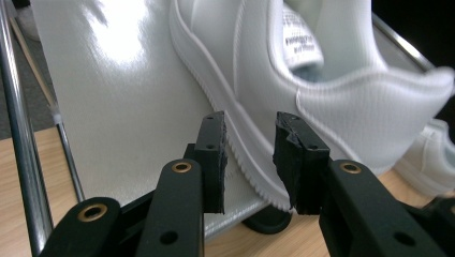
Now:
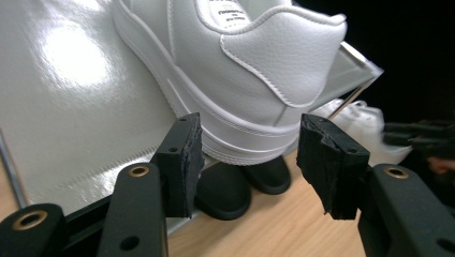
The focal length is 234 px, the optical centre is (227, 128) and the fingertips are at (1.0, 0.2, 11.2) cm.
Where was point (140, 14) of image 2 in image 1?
[200, 36]
